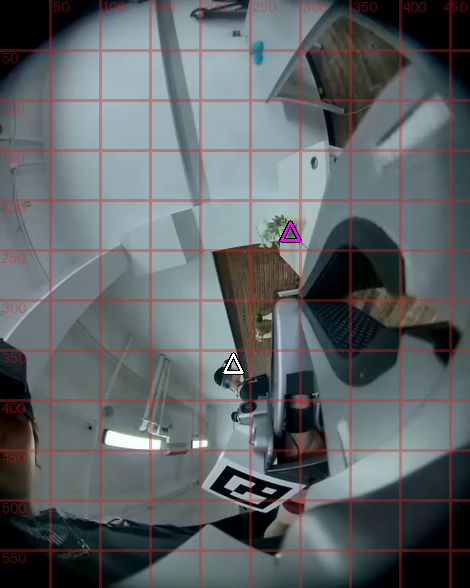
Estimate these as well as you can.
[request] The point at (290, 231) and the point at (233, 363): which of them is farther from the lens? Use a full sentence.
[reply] Comparing the point at (233, 363) and the point at (290, 231), the more distant object is the point at (233, 363).
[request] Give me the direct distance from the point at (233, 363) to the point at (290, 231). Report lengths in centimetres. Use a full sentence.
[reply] The point at (290, 231) lies at a distance from the point at (233, 363) of about 241.6 centimetres.
